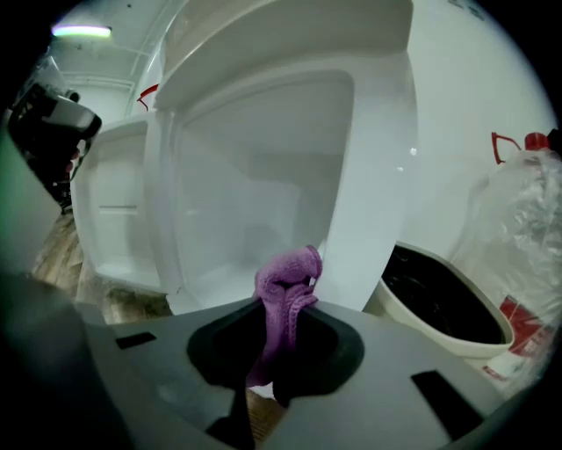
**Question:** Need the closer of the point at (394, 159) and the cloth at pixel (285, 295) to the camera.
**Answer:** The point at (394, 159)

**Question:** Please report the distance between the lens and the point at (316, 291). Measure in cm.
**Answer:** 9.4 cm

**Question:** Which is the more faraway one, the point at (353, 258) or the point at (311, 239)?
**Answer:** The point at (311, 239)

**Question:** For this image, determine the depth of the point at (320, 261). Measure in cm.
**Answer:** 9.1 cm

